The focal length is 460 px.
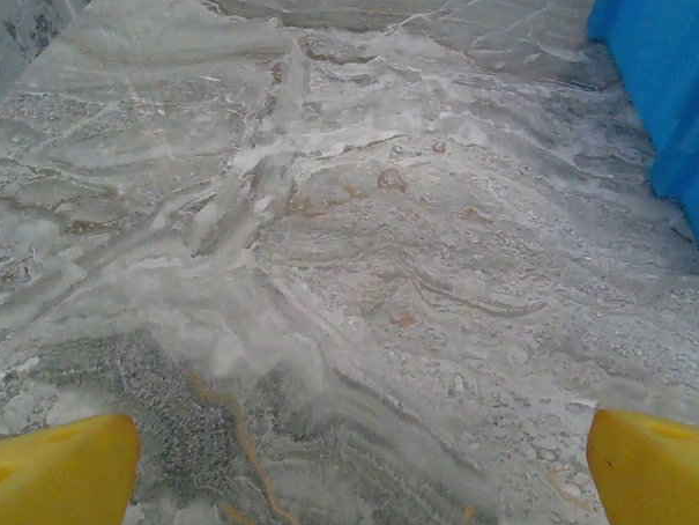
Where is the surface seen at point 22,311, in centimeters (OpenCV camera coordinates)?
(-13.0, 2.0, 17.9)

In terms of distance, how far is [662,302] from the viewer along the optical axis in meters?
0.171

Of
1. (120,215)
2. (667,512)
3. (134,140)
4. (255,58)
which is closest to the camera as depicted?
(667,512)

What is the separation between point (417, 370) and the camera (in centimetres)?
15.9

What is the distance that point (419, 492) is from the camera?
13.5 centimetres

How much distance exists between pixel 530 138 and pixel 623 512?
191 mm

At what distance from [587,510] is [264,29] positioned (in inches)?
12.48

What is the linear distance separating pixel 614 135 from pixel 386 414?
18.7cm

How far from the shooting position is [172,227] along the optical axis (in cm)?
20.3

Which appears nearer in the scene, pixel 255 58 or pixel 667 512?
pixel 667 512

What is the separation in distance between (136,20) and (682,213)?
35.6cm

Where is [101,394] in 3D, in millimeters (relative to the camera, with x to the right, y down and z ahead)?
(-87, 46, 157)

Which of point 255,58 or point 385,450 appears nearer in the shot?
point 385,450

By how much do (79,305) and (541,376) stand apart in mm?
177

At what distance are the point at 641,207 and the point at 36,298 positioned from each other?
26.1 centimetres

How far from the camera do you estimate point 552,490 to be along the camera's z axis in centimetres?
13.4

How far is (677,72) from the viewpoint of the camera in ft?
0.650

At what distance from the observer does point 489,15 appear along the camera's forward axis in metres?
0.308

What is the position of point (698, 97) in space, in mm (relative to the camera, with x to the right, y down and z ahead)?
(139, -65, 178)

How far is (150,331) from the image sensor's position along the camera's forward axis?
172 mm

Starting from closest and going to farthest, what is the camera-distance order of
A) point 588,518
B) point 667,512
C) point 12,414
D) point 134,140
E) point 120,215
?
point 667,512, point 588,518, point 12,414, point 120,215, point 134,140

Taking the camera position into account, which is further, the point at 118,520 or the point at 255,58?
the point at 255,58

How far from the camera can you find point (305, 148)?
23.2 cm
